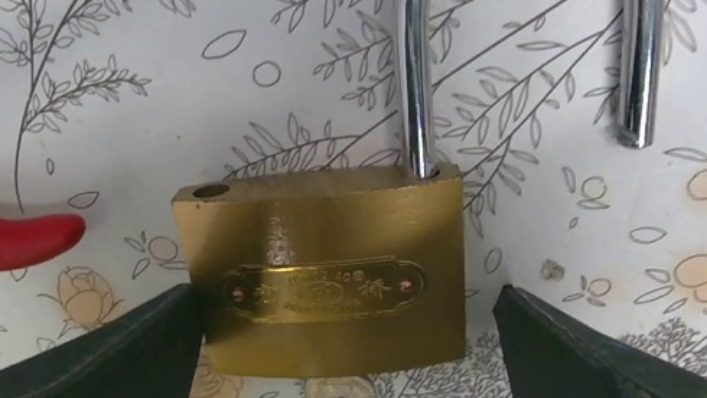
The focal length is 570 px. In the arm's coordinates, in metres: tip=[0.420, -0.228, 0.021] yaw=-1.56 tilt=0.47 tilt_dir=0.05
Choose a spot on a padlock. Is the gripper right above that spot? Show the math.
Padlock: pixel (328, 273)
Going straight down, the gripper lands at: (351, 299)
Offset right in the image ≈ -0.004 m
Offset up in the image ≈ 0.015 m
Image right, in the arm's axes = (cos(yaw), sin(yaw)) = (cos(-1.56), sin(-1.56)) = (0.011, -1.000)
Image up, in the arm's axes = (-sin(yaw), cos(yaw)) = (1.000, 0.011)
Move = offset right × image right + offset up × image up = -0.004 × (0.011, -1.000) + 0.015 × (1.000, 0.011) = (0.015, 0.004) m
Goal = tip + move = (0.420, -0.228) + (0.015, 0.004) = (0.435, -0.224) m
Length of the move = √(0.015² + 0.004²) = 0.016 m
Lined up (within 0.02 m)? 0.016 < 0.02, so yes
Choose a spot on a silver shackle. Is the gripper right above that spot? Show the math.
Silver shackle: pixel (645, 35)
Going straight down, the gripper lands at: (351, 299)
Offset right in the image ≈ 0.064 m
Offset up in the image ≈ 0.066 m
Image right, in the arm's axes = (cos(yaw), sin(yaw)) = (cos(-1.56), sin(-1.56)) = (0.011, -1.000)
Image up, in the arm's axes = (-sin(yaw), cos(yaw)) = (1.000, 0.011)
Move = offset right × image right + offset up × image up = 0.064 × (0.011, -1.000) + 0.066 × (1.000, 0.011) = (0.067, -0.063) m
Goal = tip + move = (0.420, -0.228) + (0.067, -0.063) = (0.487, -0.291) m
Length of the move = √(0.067² + (-0.063)²) = 0.092 m
Lined up (within 0.02 m)? 0.092 ≥ 0.02, so no
